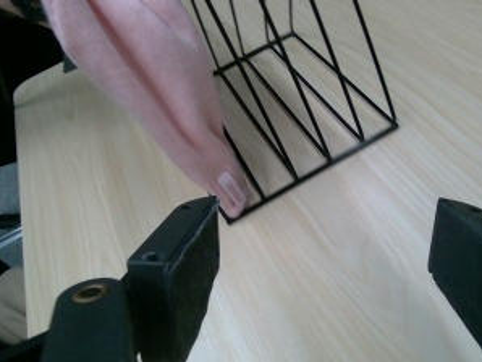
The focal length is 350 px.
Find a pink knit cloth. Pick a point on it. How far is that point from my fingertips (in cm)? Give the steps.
Where the fingertips would meet: pixel (318, 214), depth ≈ 11.2 cm
Pink knit cloth: pixel (130, 39), depth ≈ 18.8 cm
Ahead = object depth - fingertip depth = 18.8 - 11.2 = 7.6 cm
Right of the fingertips ≈ -9.5 cm
Down from the fingertips ≈ -9.0 cm
Total distance = √(ahead² + right² + down²) = √(7.6² + (-9.5)² + (-9.0)²) = 15.1 cm
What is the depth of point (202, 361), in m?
0.226
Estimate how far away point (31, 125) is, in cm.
41.6
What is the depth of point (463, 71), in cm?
30.6
